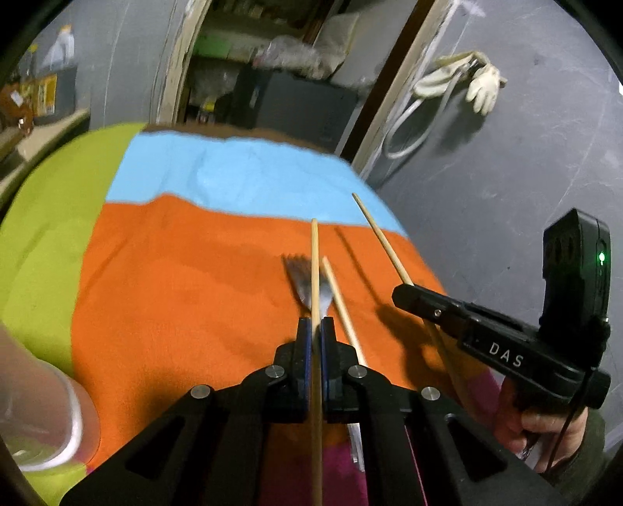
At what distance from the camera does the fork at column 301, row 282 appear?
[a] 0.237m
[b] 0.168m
b

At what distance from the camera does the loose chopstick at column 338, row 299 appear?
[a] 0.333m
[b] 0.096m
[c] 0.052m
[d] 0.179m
d

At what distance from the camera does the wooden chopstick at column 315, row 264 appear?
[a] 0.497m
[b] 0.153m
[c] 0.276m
b

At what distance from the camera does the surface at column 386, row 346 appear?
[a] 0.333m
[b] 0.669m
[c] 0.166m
c

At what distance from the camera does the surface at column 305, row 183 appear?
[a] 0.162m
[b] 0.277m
b

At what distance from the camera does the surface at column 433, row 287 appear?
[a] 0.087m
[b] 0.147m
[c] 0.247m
c

